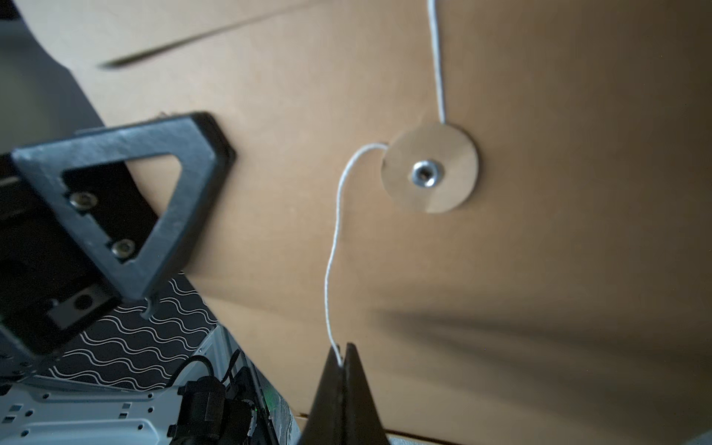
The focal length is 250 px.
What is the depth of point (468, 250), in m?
0.07
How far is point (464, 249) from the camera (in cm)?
7.5
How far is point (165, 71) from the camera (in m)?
0.07
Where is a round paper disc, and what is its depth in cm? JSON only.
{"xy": [429, 168], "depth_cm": 6.3}
